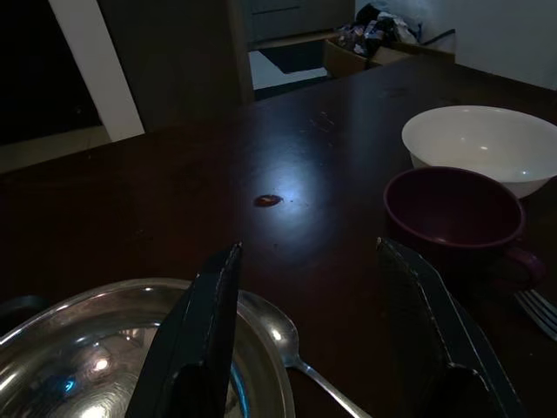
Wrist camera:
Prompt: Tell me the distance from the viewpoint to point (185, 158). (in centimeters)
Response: 47.1 cm

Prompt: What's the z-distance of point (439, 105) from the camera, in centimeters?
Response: 53.5 cm

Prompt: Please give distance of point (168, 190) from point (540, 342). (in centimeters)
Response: 37.2 cm

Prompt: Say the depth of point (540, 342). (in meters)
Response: 0.240 m

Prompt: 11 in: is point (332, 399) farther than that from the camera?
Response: no

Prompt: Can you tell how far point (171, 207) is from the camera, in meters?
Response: 0.391 m

